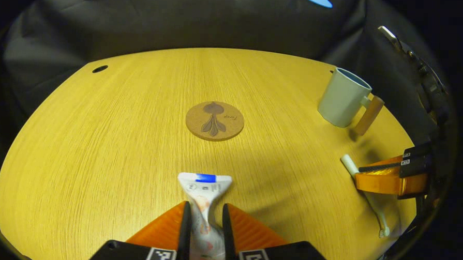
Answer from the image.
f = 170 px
Input: Hey, how wide's the round cork coaster?
Output: 8.4 centimetres.
Input: The white toothpaste tube is how far from the camera?
Output: 15.2 centimetres.
Input: What's the distance to the round cork coaster from the camera position?
Output: 23.9 centimetres.
